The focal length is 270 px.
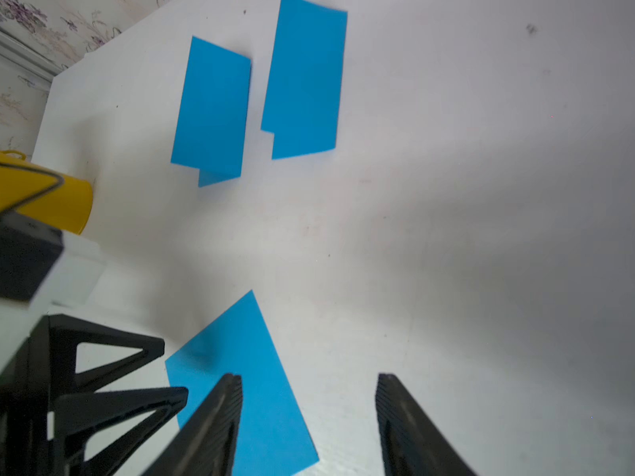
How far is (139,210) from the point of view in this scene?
0.313m

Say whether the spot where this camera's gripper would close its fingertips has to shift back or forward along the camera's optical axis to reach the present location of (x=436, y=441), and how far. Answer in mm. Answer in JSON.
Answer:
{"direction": "back", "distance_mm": 33}

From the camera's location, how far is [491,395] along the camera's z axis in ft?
0.482

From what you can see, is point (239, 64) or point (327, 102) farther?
point (239, 64)

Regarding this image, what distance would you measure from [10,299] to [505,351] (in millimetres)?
249

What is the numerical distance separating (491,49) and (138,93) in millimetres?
424

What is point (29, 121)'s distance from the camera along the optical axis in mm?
552

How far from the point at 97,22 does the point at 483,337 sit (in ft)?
2.327

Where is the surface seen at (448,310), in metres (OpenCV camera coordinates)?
(0.076, 0.040, 0.162)

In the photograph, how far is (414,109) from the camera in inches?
7.56

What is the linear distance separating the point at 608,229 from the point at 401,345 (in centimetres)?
11.7

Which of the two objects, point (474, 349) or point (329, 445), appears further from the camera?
point (329, 445)

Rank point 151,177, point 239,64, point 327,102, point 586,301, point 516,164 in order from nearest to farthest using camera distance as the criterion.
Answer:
point 586,301 → point 516,164 → point 327,102 → point 239,64 → point 151,177

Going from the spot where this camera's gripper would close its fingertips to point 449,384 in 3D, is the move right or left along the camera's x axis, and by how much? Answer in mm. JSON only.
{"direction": "right", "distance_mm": 78}

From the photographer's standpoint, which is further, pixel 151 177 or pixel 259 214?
pixel 151 177

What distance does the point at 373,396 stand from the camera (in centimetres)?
17.0

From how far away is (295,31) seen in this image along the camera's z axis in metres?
0.211

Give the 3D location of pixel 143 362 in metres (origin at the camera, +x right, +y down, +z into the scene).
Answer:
(-0.146, 0.097, 0.217)

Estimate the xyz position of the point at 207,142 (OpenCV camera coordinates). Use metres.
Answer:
(-0.102, -0.082, 0.242)

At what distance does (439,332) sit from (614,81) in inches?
6.18

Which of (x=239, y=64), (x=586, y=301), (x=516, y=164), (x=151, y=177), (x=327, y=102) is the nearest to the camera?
(x=586, y=301)

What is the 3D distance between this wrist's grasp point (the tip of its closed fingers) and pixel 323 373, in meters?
0.097

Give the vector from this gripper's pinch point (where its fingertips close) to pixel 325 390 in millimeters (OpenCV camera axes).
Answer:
(9, 46, 87)

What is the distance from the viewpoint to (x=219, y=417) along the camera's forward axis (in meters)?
0.078

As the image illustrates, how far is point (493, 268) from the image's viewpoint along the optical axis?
6.16 inches

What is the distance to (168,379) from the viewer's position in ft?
0.802

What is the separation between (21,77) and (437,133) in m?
0.839
